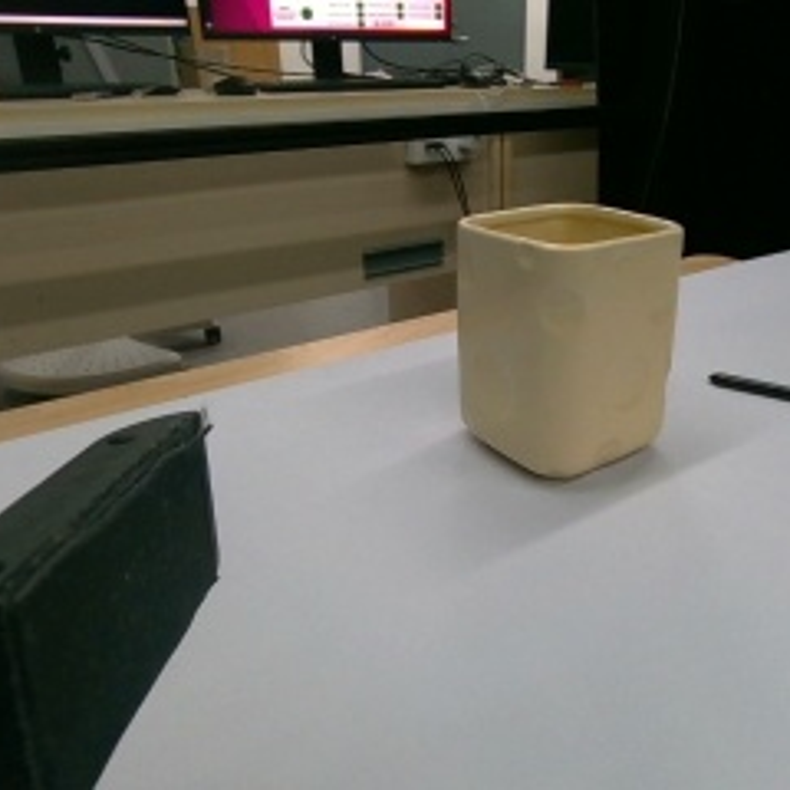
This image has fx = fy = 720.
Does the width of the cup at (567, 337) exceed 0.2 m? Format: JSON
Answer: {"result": false}
